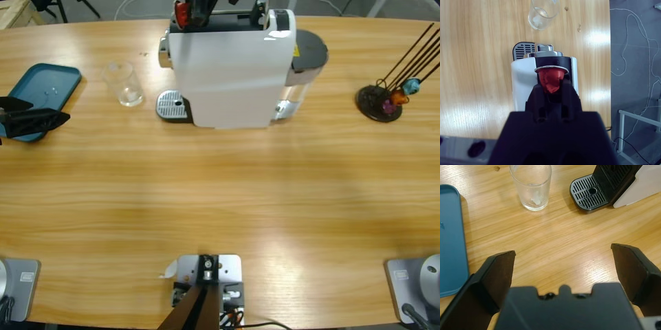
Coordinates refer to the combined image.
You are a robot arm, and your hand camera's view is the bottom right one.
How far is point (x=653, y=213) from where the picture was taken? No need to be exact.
~0.33 meters.
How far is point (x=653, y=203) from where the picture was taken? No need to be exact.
~0.34 meters.
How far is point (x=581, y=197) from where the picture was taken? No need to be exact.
~0.29 meters.
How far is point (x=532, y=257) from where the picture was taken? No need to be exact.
~0.28 meters.
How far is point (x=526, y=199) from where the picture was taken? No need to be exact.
~0.27 meters.
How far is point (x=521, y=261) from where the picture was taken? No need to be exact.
~0.27 meters.
